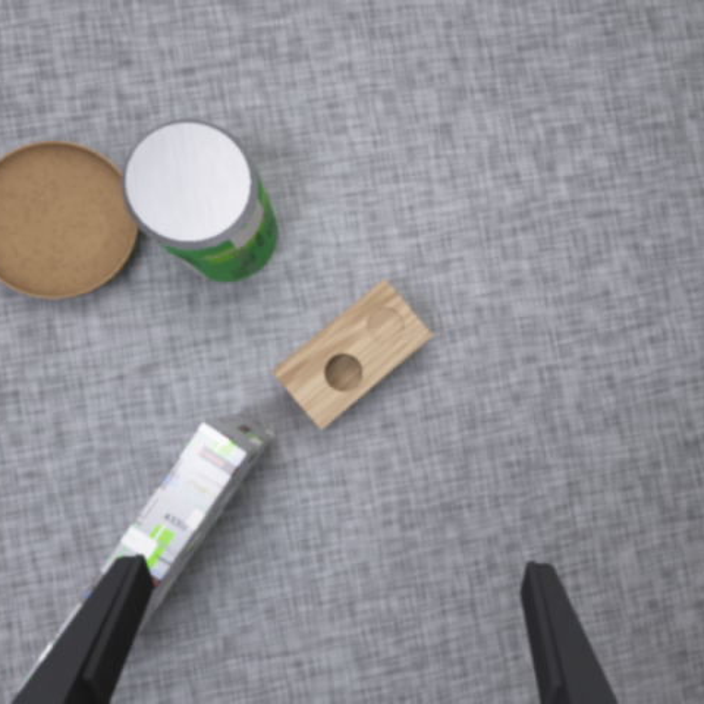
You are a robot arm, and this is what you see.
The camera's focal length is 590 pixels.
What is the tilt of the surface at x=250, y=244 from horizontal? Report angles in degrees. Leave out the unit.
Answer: 90
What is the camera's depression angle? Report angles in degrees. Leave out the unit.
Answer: 87
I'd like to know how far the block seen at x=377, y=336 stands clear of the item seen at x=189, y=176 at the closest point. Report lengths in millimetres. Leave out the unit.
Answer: 66
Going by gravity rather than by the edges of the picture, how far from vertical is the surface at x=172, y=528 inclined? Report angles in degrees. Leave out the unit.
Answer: 90
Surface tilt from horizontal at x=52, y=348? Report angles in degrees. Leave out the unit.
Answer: 0
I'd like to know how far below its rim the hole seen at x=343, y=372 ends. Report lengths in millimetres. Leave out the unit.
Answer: 27
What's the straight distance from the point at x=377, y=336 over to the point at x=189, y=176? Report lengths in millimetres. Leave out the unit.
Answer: 152
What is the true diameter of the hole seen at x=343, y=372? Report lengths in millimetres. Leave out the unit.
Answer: 25
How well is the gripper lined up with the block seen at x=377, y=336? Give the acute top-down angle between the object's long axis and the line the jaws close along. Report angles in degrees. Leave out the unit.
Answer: 42
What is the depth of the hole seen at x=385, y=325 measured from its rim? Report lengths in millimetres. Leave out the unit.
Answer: 4
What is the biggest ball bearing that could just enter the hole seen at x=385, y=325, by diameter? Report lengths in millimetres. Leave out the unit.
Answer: 25
